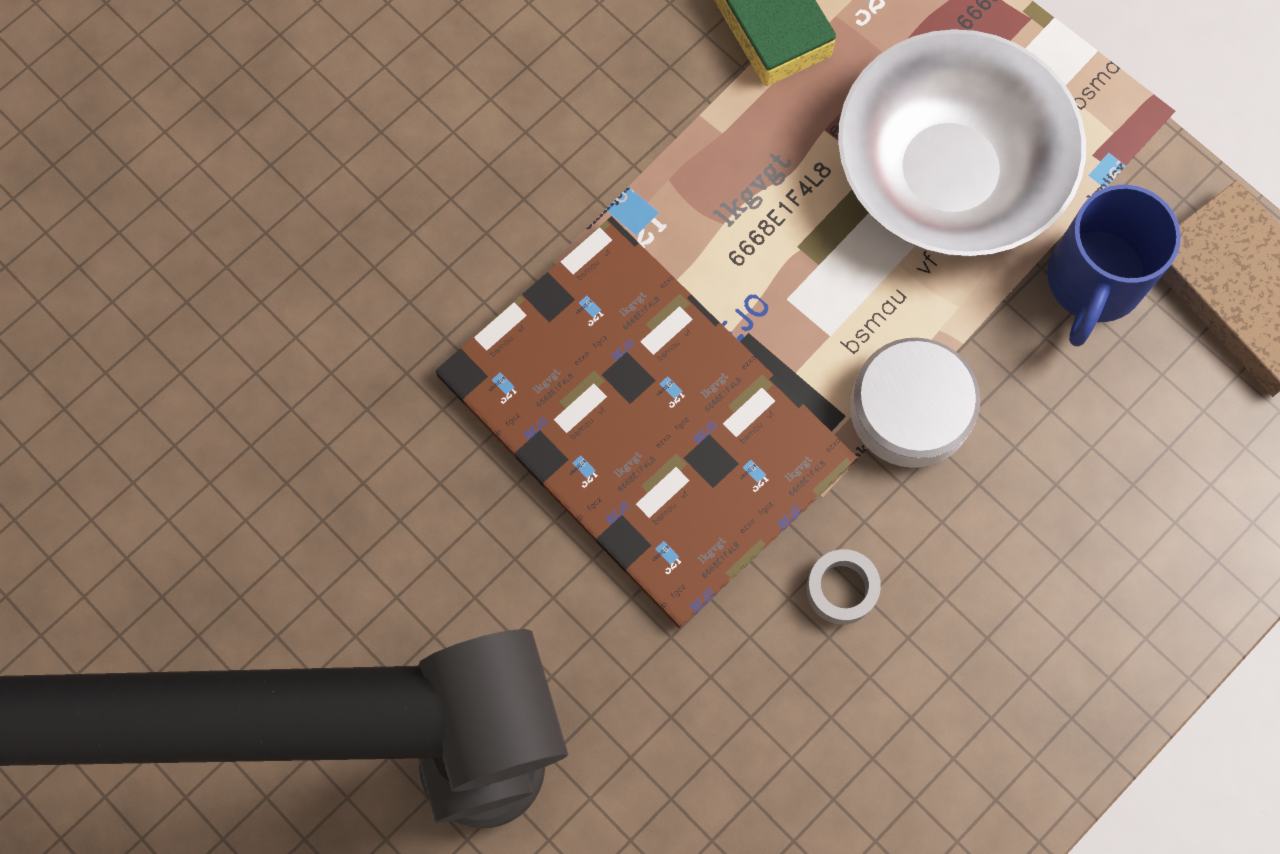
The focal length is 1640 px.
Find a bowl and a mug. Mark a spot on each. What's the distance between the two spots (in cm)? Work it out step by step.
Bowl: at (962, 142), depth ≈ 119.1 cm
Mug: at (1119, 247), depth ≈ 117.0 cm
Difference in the image plane ≈ 13.3 cm
Depth difference = 119.1 - 117.0 = 2.1 cm
Distance = √(difference in the image plane² + depth difference²) = √(13.3² + 2.1²) = 13.5 cm
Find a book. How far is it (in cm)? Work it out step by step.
Position in the image: (646, 420)
Opposite edges: (526, 290), (768, 543)
Span in pixels = √((768 - 526)² + (543 - 290)²) = 350 px
Physical span ≈ 24.5 cm
Depth = focal length × physical span / span in pixels = 1640 × 24.5 / 350 = 114.8 cm
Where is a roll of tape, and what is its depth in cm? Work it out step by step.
Position in the image: (850, 562)
Opposite edges: (817, 613), (869, 560)
Span in pixels = √((869 - 817)² + (613 - 560)²) = 74 px
Physical span ≈ 5.0 cm
Depth = focal length × physical span / span in pixels = 1640 × 5.0 / 74 = 110.8 cm
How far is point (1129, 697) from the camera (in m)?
1.087
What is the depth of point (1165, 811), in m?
1.869
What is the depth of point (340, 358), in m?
1.155
